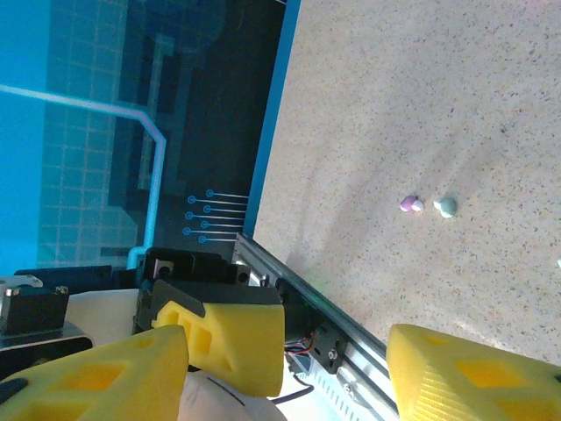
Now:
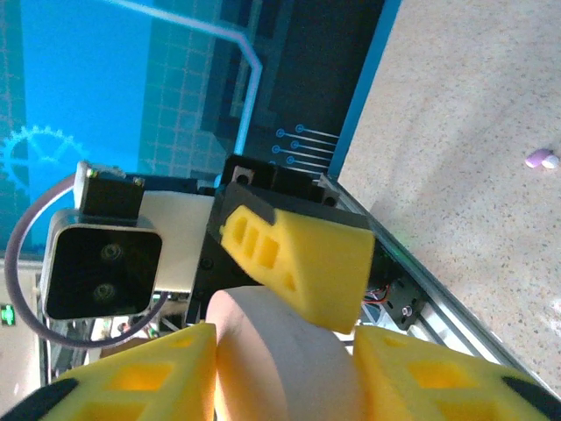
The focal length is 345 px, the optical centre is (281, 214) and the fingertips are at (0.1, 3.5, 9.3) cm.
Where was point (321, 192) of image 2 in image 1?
[235, 269]
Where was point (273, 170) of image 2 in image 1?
[191, 258]
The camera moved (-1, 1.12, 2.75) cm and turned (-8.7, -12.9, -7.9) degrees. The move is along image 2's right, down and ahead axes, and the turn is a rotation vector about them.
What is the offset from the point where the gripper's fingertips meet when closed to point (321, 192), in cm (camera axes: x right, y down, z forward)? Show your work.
Same point in image 1: (235, 269)
Lens distortion: small
With the camera's turn undone = (235, 269) rotated by (8.7, 12.9, 7.9) degrees = (310, 215)
Parallax in y = 215 - 192 = 23 px
Pixels from centre = 215 - 214 = 1 px
Depth = (focal length * move down - pixels from centre * move ahead) / parallax = (345 * 1.12 - 1 * 2.75) / 23 = (386.4 - 2.75) / 23 = 383.65 / 23 = 16.7 cm
Right of the camera = (x - centre x) * depth / focal length = (321 - 281) * 16.7 / 345 = 1.9 cm
Down from the camera = (y - centre y) * depth / focal length = (192 - 214) * 16.7 / 345 = -1.1 cm
From the fingertips = (right, down, depth) - fingertips = (1.9, -1.1, 16.7) - (0.1, 3.5, 9.3) = (1.8, -4.6, 7.4) cm
Between the fingers? no
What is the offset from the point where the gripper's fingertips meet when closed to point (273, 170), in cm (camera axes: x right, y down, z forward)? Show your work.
Same point in image 1: (191, 258)
Lens distortion: small
With the camera's turn undone = (191, 258) rotated by (8.7, 12.9, 7.9) degrees = (269, 198)
Parallax in y = 198 - 170 = 28 px
Pixels from centre = 198 - 214 = -16 px
Depth = (focal length * move down - pixels from centre * move ahead) / parallax = (345 * 1.12 - (-16) * 2.75) / 28 = (386.4 - (-44)) / 28 = 430.4 / 28 = 15.4 cm
Right of the camera = (x - centre x) * depth / focal length = (273 - 281) * 15.4 / 345 = -0.4 cm
Down from the camera = (y - centre y) * depth / focal length = (170 - 214) * 15.4 / 345 = -2.0 cm
From the fingertips = (right, down, depth) - fingertips = (-0.4, -2.0, 15.4) - (0.1, 3.5, 9.3) = (-0.5, -5.5, 6.1) cm
Between the fingers? no
